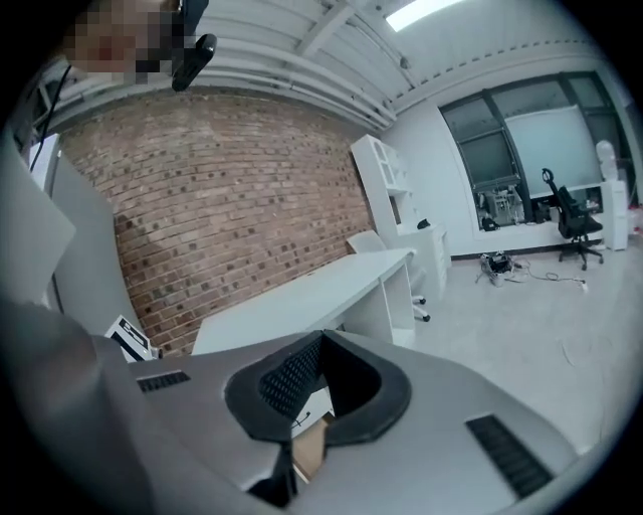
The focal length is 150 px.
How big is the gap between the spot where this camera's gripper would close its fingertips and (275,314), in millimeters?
540

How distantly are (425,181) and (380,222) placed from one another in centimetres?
141.7

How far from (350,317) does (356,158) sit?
1700 millimetres

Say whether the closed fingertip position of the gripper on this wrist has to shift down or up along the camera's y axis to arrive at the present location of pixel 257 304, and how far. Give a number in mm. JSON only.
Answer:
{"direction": "down", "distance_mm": 201}

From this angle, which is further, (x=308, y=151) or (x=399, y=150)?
(x=399, y=150)

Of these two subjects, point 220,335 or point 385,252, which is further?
point 385,252

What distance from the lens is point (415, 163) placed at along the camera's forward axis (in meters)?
2.099

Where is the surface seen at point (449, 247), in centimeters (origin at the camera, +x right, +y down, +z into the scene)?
(212.3, -14.9, 213.3)

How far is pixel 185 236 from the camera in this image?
0.679 metres

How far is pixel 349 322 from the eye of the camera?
43.18 inches

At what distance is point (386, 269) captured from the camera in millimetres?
728

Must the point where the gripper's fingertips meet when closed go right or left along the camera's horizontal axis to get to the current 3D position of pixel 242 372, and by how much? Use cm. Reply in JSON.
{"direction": "left", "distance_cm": 2.9}

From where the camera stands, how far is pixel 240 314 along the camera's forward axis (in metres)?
0.674

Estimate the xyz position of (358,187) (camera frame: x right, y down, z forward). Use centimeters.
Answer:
(40.8, -82.3, 169.0)

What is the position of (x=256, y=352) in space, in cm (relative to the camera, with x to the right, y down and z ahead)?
(-3.5, 5.0, 6.8)

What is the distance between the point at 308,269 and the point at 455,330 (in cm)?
131.0

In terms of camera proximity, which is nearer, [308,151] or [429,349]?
[429,349]

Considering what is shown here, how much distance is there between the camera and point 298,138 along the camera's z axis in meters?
1.214

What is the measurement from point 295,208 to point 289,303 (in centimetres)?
77.1

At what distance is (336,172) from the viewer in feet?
4.853

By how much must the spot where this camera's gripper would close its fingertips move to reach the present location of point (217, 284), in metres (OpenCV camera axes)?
(-0.617, 0.108, 0.671)

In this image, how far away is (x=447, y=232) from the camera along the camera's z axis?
2090 mm

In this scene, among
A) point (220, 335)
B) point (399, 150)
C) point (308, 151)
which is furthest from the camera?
point (399, 150)

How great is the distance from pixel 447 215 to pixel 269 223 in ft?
8.601

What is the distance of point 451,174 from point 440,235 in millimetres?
1255

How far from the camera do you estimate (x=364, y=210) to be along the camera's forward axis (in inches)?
67.60

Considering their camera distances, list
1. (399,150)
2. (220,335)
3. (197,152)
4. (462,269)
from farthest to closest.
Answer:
1. (399,150)
2. (462,269)
3. (197,152)
4. (220,335)
